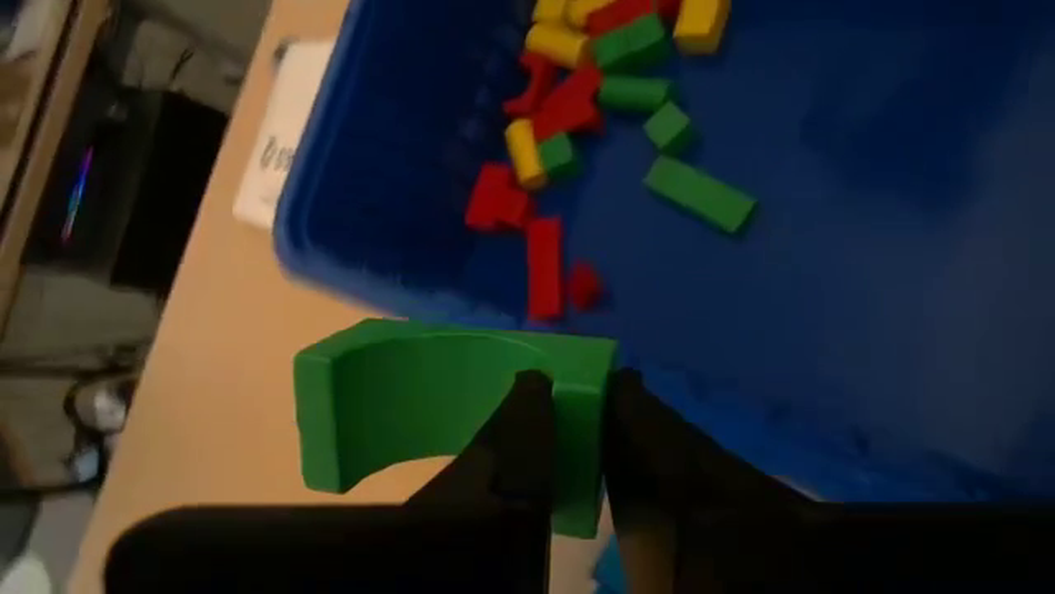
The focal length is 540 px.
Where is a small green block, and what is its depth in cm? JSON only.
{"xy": [557, 154], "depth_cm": 48.3}
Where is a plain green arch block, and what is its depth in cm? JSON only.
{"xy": [404, 381], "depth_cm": 11.3}
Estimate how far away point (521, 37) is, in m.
0.512
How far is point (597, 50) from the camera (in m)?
0.479
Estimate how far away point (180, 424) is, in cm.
85.6
